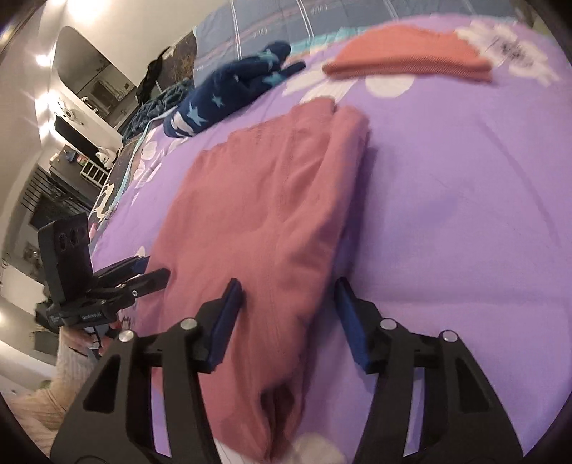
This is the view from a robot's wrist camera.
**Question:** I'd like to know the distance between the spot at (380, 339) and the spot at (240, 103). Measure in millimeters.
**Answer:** 345 mm

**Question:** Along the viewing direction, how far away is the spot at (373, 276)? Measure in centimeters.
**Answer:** 10.4 cm

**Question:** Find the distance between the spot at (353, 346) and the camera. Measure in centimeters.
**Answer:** 7.7 cm

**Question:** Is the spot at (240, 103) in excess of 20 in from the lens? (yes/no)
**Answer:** no

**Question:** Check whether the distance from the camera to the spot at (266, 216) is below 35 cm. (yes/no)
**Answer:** yes

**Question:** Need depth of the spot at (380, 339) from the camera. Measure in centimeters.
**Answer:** 6.9 cm

